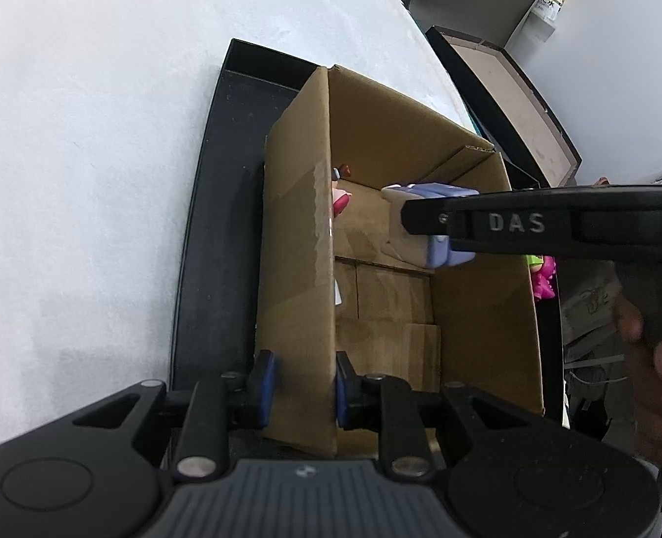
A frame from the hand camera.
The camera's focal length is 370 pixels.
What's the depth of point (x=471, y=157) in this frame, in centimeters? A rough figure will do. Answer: 27 centimeters
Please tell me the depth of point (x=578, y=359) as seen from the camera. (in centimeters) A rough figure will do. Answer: 75 centimeters
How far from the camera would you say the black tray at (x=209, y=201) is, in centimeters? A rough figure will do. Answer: 24 centimeters
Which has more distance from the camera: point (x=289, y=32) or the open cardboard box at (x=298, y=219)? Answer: point (x=289, y=32)
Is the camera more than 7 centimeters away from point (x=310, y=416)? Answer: yes
